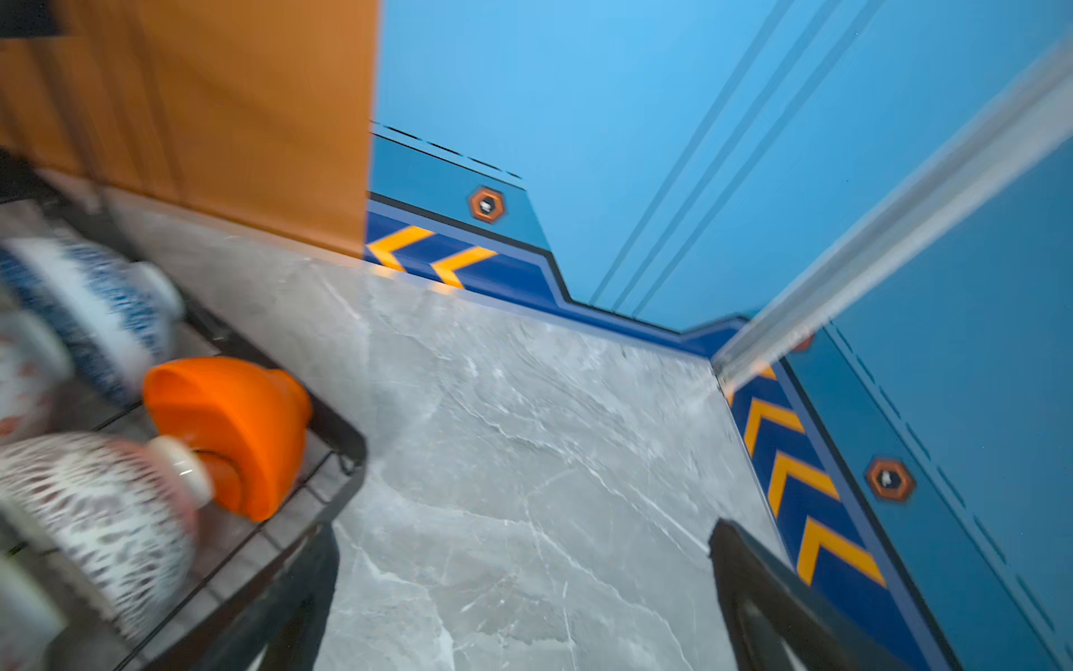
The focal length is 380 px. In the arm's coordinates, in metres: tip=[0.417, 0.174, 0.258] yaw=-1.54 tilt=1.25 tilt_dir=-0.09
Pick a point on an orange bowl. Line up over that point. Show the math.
Orange bowl: pixel (233, 424)
Going straight down, the gripper lands at: (399, 650)
Gap right in the image ≈ -0.125 m
Gap up in the image ≈ 0.086 m
Image right, in the arm's axes = (cos(yaw), sin(yaw)) = (cos(-1.54), sin(-1.54)) = (0.031, -1.000)
Image up, in the arm's axes = (-sin(yaw), cos(yaw)) = (1.000, 0.031)
Move = gap right · image right + gap up · image up = -0.125 · (0.031, -1.000) + 0.086 · (1.000, 0.031) = (0.082, 0.128) m
Target = tip + move = (0.417, 0.174) + (0.082, 0.128) = (0.499, 0.302) m
Distance to move = √(0.082² + 0.128²) = 0.152 m
Lined up already (within 0.02 m)? 0.152 ≥ 0.02, so no
